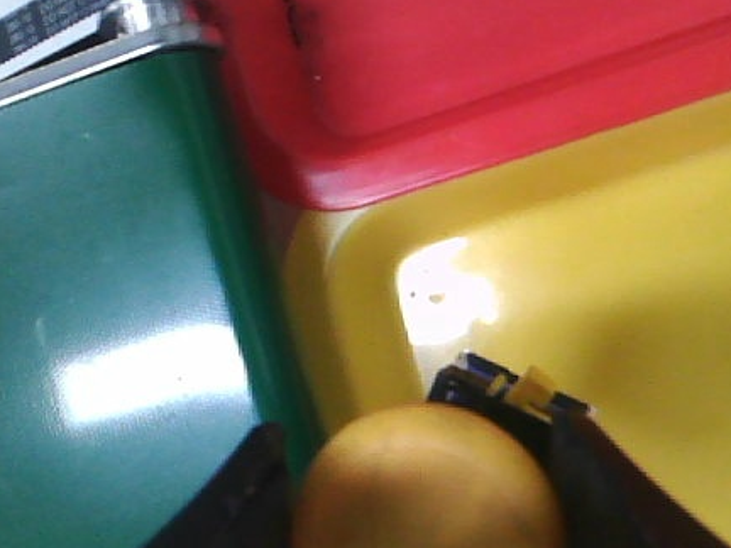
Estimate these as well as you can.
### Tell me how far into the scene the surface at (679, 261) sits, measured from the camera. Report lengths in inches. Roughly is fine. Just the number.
9

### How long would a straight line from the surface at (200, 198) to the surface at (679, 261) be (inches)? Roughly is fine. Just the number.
5

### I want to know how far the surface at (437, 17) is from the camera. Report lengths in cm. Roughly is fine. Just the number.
24

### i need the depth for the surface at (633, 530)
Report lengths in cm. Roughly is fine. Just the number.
8

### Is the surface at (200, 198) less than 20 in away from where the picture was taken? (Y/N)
Y.

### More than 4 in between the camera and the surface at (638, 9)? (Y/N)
Y.

